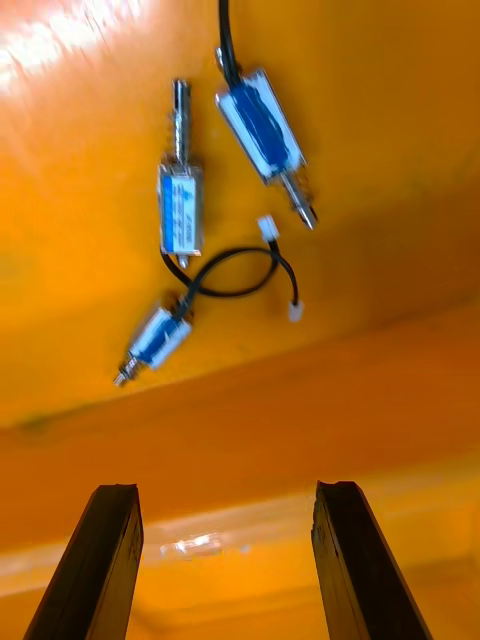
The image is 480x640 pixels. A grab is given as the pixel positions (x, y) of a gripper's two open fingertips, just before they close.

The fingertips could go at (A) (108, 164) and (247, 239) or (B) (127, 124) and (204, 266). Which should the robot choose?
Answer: A

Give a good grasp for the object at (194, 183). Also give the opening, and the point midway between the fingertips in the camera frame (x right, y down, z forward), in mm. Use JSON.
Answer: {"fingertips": [[127, 185], [237, 200]], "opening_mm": 38, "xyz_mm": [-16, -40, 135]}

